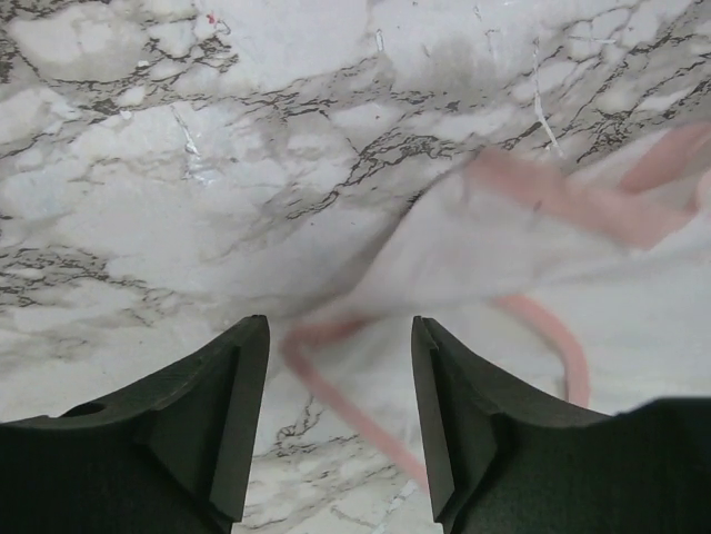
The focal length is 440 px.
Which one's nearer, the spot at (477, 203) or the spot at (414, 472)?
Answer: the spot at (477, 203)
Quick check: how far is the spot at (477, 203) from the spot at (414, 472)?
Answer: ~5.1 in
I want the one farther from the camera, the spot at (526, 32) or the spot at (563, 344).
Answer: the spot at (563, 344)
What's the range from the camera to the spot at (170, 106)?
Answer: ~5.8 in
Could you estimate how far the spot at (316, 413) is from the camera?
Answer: ~7.5 in
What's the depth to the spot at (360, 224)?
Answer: ~6.6 in
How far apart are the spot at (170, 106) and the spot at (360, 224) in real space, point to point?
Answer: ~3.1 in
